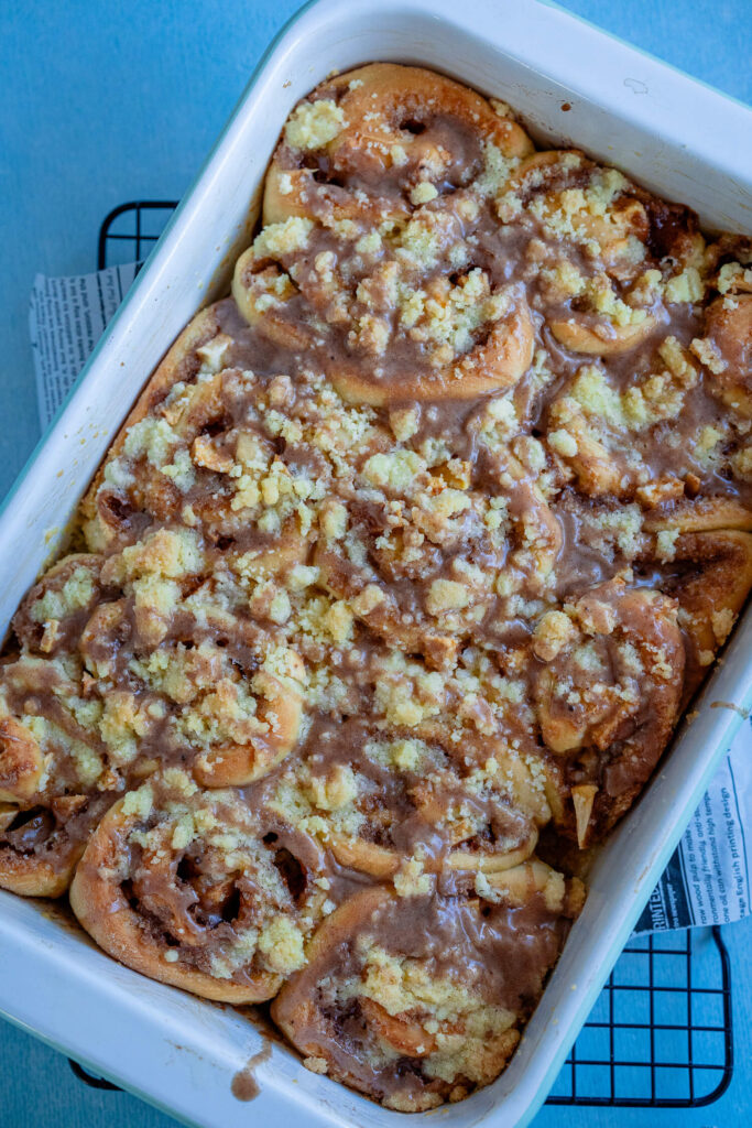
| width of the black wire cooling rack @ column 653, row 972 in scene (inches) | 8.5 |
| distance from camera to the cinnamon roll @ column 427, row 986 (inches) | 16.2 |
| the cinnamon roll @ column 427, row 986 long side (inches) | 3.4 |
